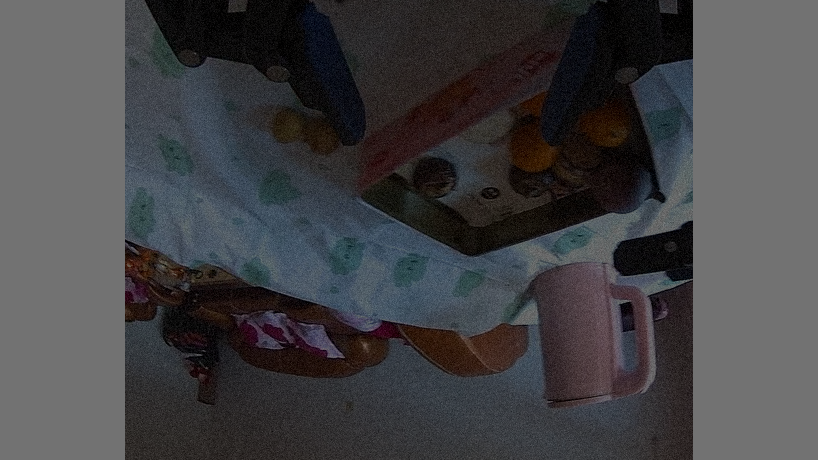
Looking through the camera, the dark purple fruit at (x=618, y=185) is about 0.19m away.
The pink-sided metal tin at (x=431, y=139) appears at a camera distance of 0.19m.
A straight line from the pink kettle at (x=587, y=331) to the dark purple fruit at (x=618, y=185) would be 0.30m long.
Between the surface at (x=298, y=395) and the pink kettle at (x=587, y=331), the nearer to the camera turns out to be the pink kettle at (x=587, y=331).
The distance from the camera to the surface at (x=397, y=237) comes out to 0.40m.
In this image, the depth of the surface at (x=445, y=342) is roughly 1.34m.
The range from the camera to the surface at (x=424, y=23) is 0.16m.
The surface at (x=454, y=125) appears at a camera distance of 0.18m.
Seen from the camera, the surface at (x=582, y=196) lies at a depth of 0.26m.
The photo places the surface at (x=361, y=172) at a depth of 0.24m.
